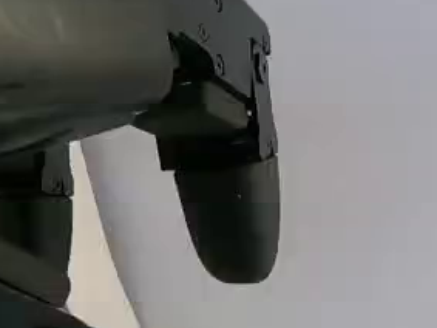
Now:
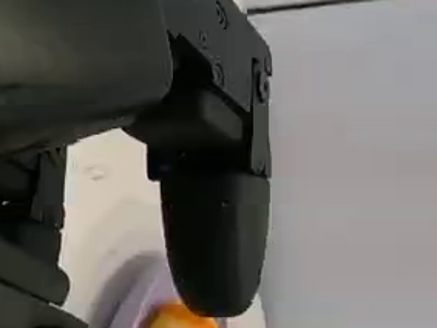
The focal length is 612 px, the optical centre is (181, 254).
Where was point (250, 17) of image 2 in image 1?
hidden
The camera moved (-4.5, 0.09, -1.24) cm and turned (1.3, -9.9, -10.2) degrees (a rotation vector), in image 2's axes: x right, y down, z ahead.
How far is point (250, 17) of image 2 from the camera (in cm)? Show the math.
Same point in image 1: hidden, so can't triangulate
Estimated depth ≈ 60.3 cm
